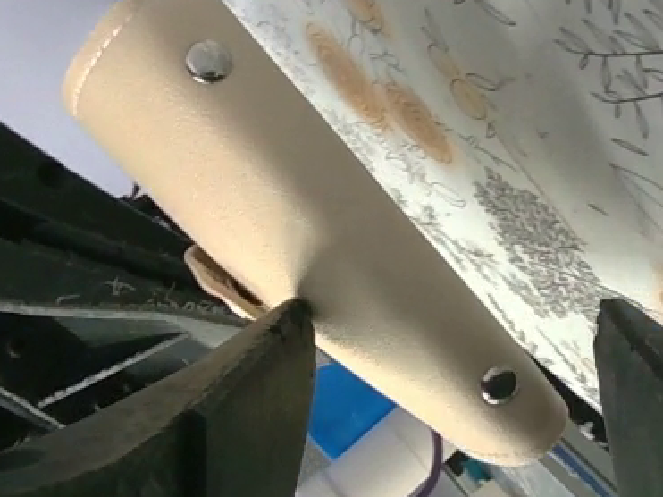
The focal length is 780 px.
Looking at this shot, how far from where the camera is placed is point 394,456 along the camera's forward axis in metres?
0.799

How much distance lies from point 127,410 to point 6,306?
0.349 feet

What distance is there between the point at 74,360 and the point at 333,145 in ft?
0.385

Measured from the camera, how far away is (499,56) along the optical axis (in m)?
0.142

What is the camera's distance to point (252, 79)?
131 millimetres

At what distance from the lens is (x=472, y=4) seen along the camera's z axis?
137 mm

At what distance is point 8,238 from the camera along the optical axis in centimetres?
20.5

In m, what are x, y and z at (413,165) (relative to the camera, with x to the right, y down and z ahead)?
(0.027, -0.026, 0.244)

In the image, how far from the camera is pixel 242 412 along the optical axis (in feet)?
0.342

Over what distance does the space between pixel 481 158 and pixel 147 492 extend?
0.432ft

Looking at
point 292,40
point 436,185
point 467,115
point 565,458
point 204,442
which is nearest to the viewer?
point 204,442

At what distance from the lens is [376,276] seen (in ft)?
0.455

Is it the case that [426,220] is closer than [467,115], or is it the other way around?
[467,115]

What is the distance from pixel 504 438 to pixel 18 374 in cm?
13.0

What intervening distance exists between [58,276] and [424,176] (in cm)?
10.8

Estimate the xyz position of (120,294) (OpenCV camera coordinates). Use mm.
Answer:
(-49, 11, 196)

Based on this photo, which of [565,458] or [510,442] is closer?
[510,442]

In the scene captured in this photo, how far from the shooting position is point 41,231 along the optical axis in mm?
203

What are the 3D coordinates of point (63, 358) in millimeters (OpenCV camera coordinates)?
(-69, 29, 220)

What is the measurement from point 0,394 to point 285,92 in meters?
0.126

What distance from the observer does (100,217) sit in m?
0.206

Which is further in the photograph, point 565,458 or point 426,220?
point 565,458

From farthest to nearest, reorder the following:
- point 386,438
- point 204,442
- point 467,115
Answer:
point 386,438, point 467,115, point 204,442
